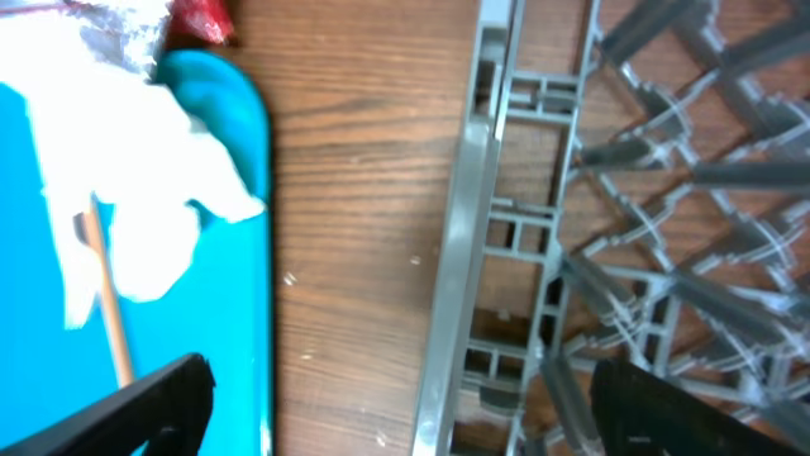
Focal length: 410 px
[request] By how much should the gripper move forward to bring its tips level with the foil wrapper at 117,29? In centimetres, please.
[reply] Around 15 cm to go.
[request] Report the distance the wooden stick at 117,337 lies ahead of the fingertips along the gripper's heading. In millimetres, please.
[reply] Looks like 150 mm.
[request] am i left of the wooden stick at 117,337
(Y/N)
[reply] N
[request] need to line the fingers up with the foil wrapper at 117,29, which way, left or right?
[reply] I'm going with left.
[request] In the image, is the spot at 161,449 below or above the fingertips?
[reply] In the image, the spot at 161,449 is below the fingertips.
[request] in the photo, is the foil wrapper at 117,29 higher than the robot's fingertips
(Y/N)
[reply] Y.
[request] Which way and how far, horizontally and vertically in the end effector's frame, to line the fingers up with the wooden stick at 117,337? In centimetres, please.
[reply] Shift 20 cm to the left and 11 cm down.
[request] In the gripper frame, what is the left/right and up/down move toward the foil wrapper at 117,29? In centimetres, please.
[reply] In the gripper frame, pointing the fingers straight at the foil wrapper at 117,29 calls for a shift of 14 cm to the left and 8 cm up.
